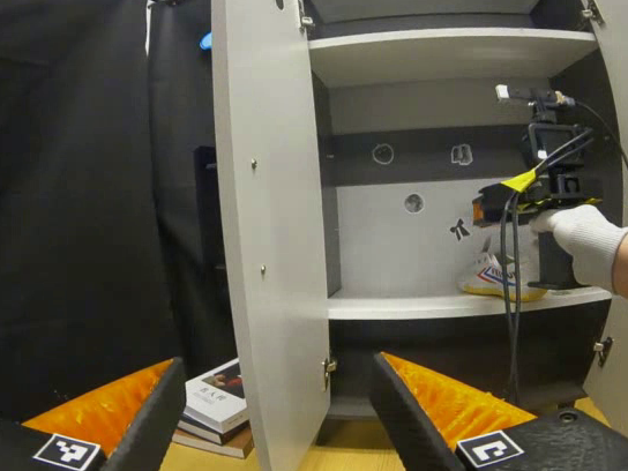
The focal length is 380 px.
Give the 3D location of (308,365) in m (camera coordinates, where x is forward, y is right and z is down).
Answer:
(0.419, -0.004, 0.177)

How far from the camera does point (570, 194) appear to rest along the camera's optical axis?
0.315 meters

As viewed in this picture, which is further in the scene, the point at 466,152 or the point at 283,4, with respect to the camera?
the point at 466,152

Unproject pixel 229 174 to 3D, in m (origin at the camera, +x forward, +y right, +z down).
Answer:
(0.248, -0.059, -0.047)

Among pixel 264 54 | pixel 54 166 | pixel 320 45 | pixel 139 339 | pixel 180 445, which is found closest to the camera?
pixel 264 54

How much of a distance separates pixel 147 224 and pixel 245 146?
0.828 meters

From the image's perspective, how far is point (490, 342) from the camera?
2.227ft

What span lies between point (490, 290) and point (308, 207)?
1.023ft

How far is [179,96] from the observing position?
990mm

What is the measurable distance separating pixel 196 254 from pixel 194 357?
40.9 centimetres

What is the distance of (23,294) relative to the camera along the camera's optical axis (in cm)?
65.7

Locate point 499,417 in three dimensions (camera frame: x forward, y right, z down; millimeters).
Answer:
(95, 61, 68)

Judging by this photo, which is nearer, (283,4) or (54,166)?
(283,4)

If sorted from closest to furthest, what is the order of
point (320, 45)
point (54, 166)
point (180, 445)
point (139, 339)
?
point (320, 45), point (180, 445), point (54, 166), point (139, 339)

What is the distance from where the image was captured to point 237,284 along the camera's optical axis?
258mm

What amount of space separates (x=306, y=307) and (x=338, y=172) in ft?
1.167

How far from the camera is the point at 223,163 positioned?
248 mm

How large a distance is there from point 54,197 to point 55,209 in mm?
32

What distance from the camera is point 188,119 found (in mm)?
998

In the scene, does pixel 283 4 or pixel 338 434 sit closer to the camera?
pixel 283 4

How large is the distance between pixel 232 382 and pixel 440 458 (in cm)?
72.2

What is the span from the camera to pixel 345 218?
2.268 feet

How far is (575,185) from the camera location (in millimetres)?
317
